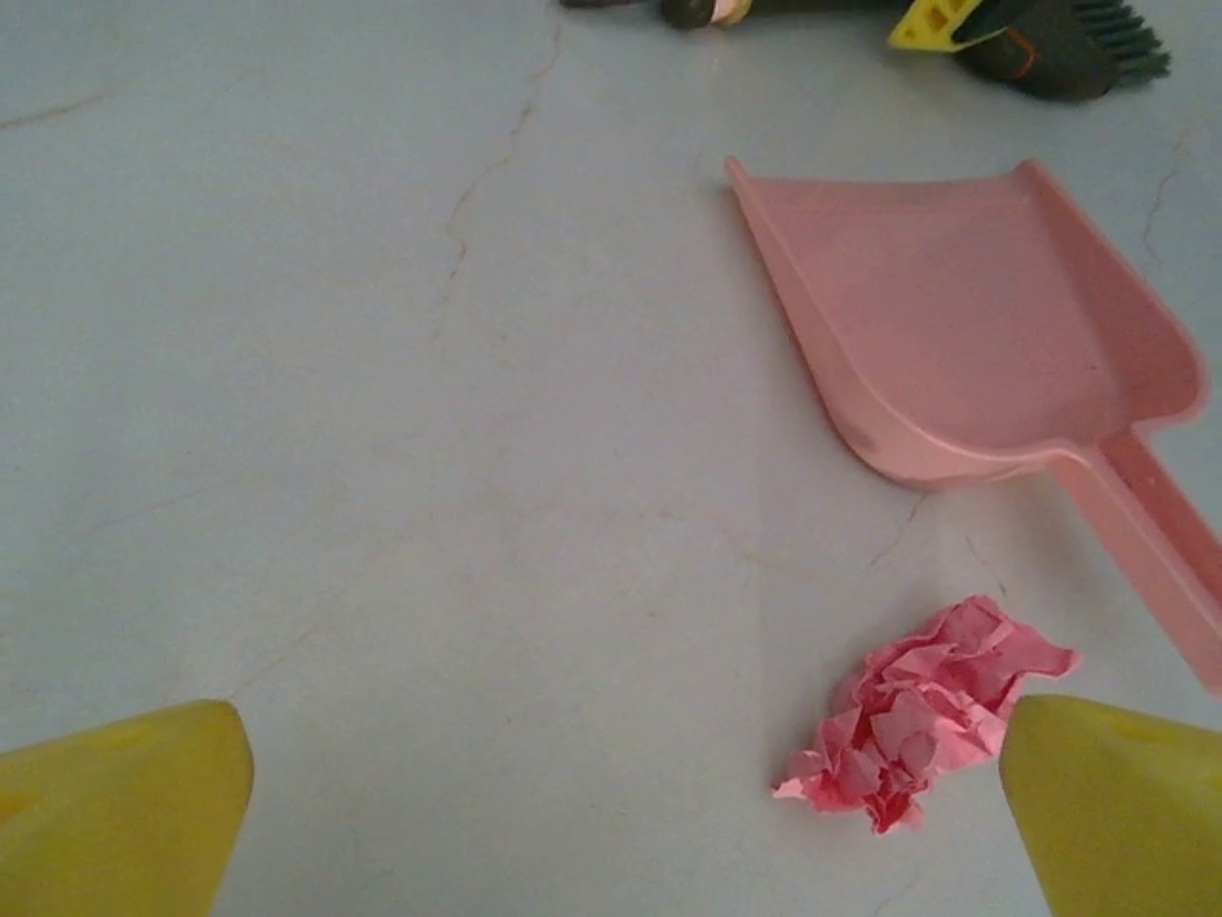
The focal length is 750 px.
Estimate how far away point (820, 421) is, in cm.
22.9
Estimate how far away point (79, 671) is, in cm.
15.3
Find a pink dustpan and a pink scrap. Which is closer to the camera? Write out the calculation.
Pink dustpan: at (982, 342), depth ~ 25.9 cm
Pink scrap: at (923, 715), depth ~ 17.4 cm
Compare the depths: 17.4 < 25.9
Answer: pink scrap
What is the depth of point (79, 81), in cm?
20.9
